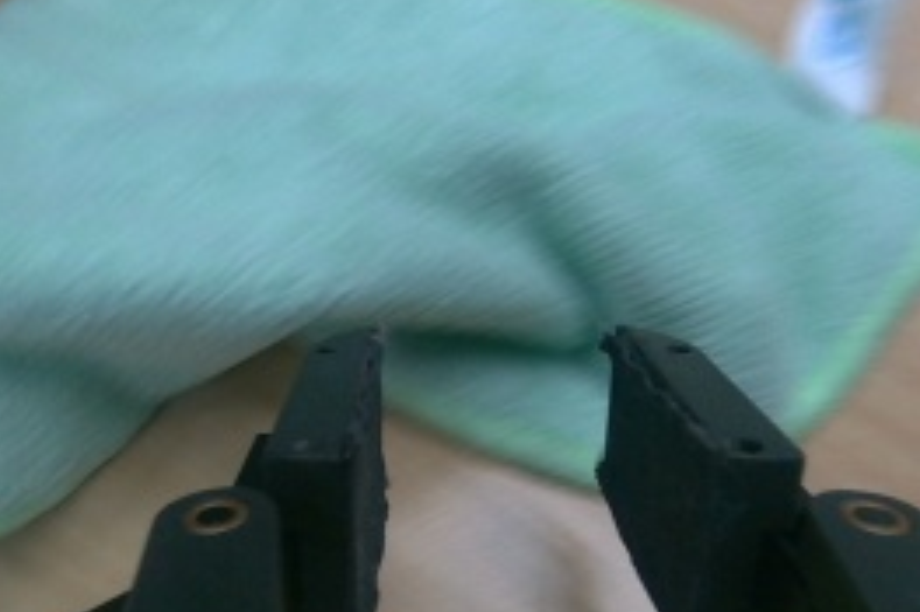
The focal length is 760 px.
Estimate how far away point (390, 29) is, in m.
0.21
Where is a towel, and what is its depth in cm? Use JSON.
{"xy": [40, 281], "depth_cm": 13.7}
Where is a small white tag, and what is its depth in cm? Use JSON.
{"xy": [848, 12], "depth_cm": 21.2}
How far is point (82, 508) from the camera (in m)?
0.14
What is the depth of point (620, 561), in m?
0.13
